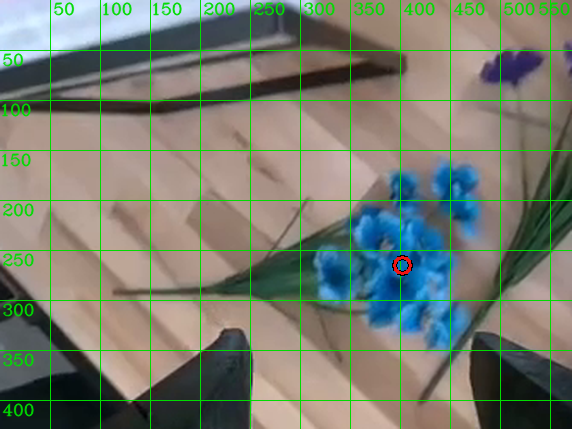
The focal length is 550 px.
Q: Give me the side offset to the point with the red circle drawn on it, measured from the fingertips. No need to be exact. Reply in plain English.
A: The lateral offset of the point with the red circle drawn on it from the gripper fingertips is 34 millimetres right.
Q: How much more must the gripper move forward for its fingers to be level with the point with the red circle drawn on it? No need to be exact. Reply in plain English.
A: The gripper's remaining advance to be level with the point with the red circle drawn on it is 181 millimetres.
